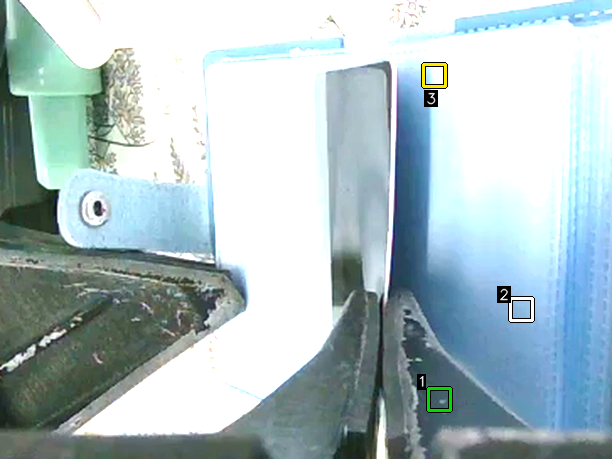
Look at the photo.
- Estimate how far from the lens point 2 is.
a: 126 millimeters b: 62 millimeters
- a
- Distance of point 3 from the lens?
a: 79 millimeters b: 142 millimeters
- b
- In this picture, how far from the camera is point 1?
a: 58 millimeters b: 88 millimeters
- b
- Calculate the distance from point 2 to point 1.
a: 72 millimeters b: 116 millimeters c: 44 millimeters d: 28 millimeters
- c
